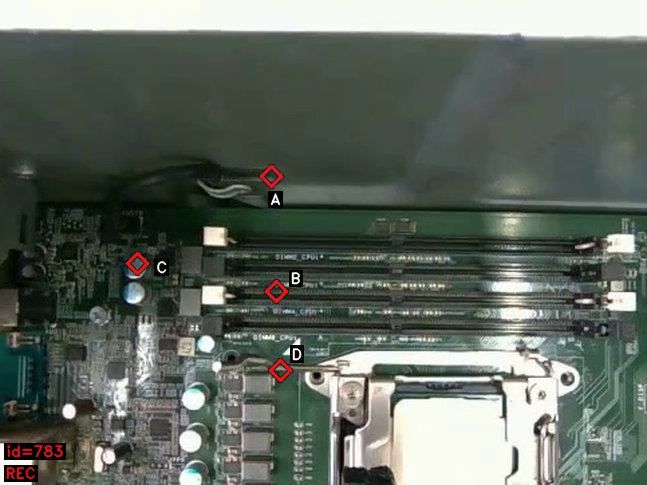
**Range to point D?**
It's roughly 19.6 cm from the lens.

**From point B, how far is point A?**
The distance is about 4.6 cm.

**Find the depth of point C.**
19.3 cm, roughly.

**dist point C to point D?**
Straight line: 6.6 cm.

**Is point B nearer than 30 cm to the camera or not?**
yes

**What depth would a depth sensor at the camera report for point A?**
Roughly 17.5 cm from the viewpoint.

